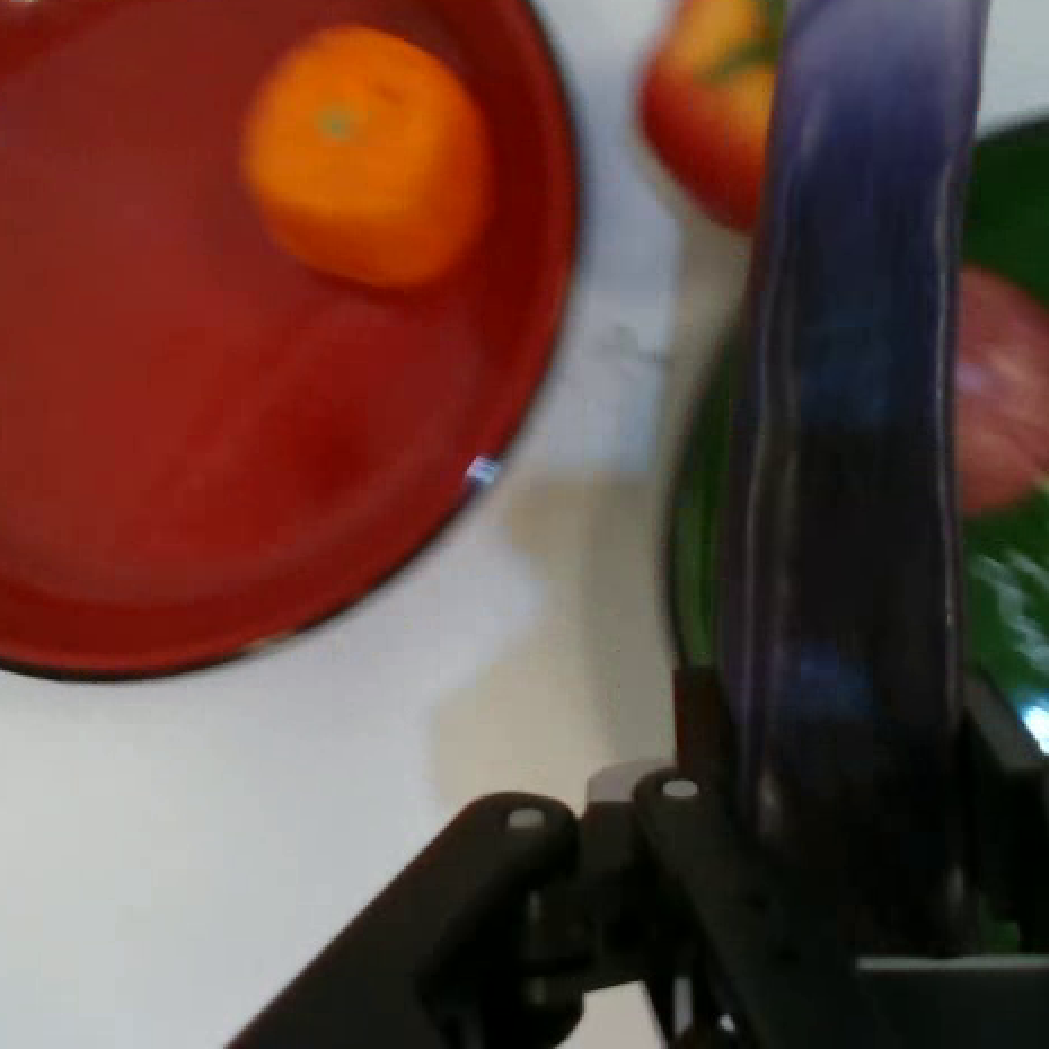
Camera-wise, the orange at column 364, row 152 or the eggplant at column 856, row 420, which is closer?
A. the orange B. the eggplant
B
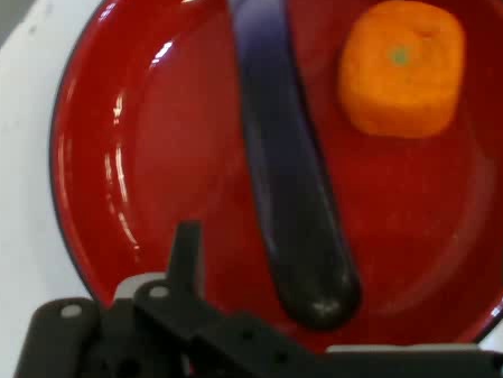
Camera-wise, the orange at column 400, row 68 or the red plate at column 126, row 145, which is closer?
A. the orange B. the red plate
A
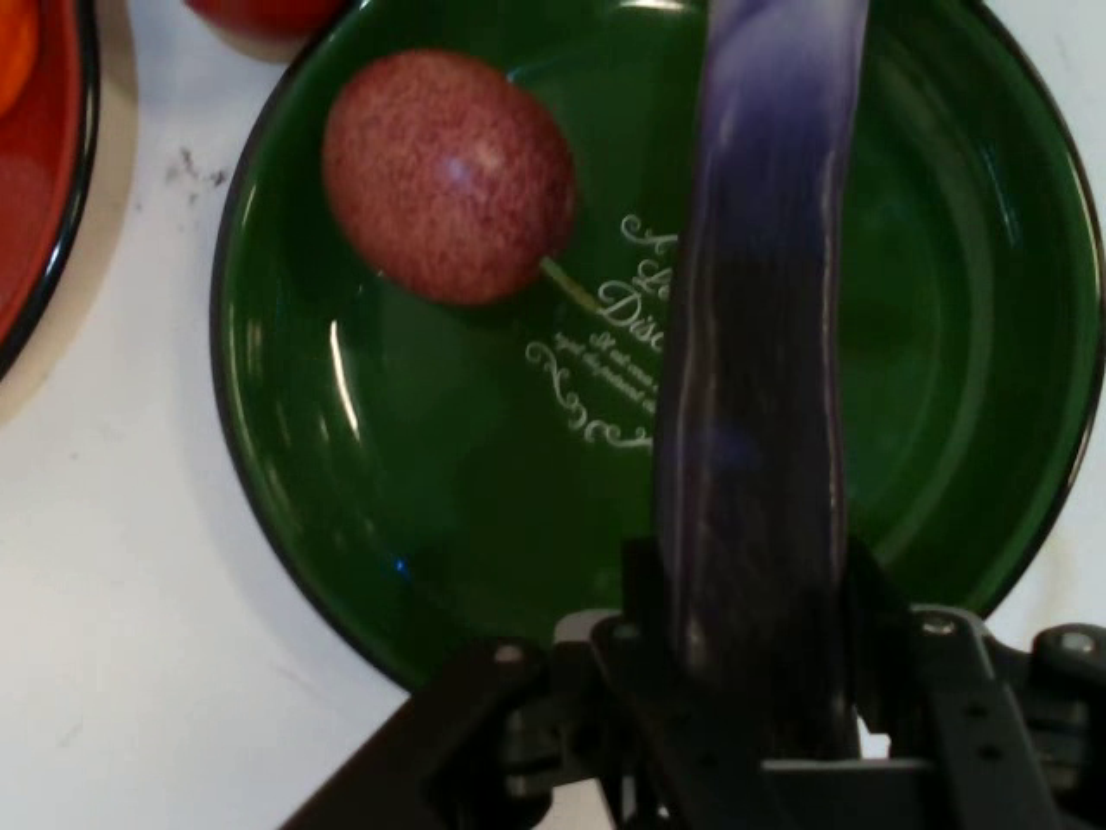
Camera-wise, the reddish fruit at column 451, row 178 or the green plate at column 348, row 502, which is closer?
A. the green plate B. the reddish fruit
B
